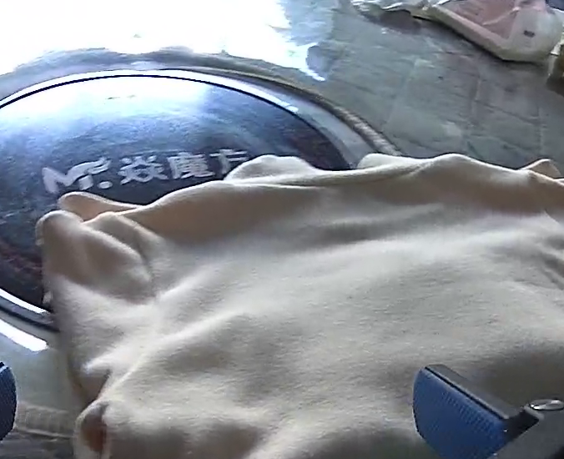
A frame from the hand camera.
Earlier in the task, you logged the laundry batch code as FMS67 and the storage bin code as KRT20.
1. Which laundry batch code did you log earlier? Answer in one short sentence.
The laundry batch code was FMS67.
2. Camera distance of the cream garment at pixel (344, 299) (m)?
0.23 m
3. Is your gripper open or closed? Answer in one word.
Open
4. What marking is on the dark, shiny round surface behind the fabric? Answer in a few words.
White lettering with Chinese characters
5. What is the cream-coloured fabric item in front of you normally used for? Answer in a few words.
Wearing as clothing
